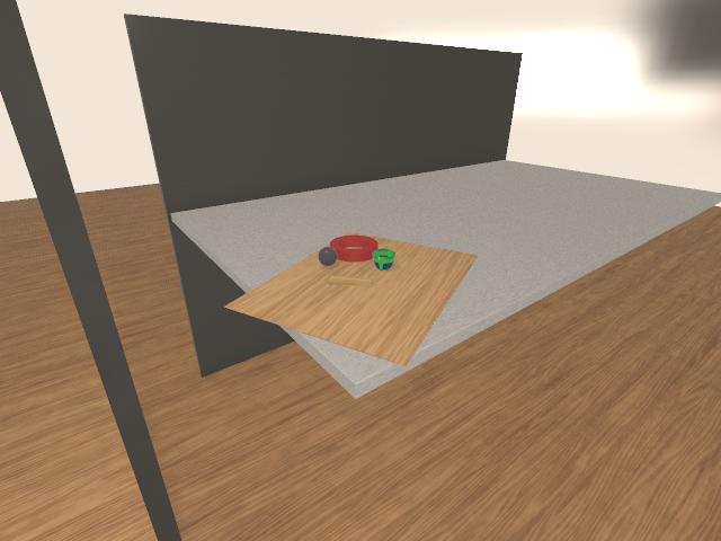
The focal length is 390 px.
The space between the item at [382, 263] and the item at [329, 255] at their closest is 0.078 meters.
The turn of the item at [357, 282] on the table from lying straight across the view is 9°.
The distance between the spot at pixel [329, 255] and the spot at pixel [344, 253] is 0.051 meters.
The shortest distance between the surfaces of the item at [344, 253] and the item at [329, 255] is 0.016 meters.
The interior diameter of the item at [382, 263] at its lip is 0.047 meters.
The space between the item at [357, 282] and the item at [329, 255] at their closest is 0.043 meters.
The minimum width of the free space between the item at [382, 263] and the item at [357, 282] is 0.046 meters.
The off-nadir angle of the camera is 65°.
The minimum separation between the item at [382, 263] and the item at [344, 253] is 0.028 meters.
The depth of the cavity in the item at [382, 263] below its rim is 0.029 meters.
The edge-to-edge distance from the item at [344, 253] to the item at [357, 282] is 0.084 meters.
